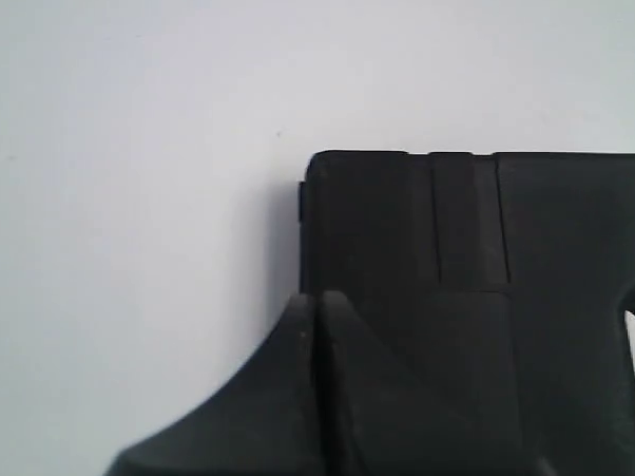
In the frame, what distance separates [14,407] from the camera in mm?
329

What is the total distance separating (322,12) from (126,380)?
295 millimetres

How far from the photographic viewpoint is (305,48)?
38.3cm

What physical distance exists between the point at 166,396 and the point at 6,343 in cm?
11.0

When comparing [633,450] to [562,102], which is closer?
[633,450]

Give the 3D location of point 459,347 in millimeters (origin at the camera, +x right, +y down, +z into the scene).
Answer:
(75, 58, 280)

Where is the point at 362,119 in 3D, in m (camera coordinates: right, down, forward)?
(0.032, -0.085, 0.369)

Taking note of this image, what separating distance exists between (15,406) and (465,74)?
37.4 centimetres

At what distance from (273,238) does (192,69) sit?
14.3 cm

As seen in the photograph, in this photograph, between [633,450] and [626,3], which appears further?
[626,3]

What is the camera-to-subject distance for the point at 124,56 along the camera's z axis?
0.383 meters

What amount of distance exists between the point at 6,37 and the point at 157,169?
16.3cm

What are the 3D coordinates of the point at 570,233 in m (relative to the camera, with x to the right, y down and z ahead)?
(0.140, -0.003, 0.293)

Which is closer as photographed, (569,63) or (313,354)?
(313,354)

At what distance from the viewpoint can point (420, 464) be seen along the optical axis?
0.055 meters

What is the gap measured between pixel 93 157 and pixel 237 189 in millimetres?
106

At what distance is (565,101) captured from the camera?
1.216 ft

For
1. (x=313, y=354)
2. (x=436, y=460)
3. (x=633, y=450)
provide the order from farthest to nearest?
(x=633, y=450), (x=313, y=354), (x=436, y=460)

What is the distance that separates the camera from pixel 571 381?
0.276 meters

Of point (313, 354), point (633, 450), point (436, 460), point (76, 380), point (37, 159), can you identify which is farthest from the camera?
point (37, 159)

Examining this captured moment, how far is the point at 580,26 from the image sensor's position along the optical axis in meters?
0.384

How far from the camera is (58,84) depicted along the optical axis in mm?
378

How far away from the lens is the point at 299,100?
0.373 metres
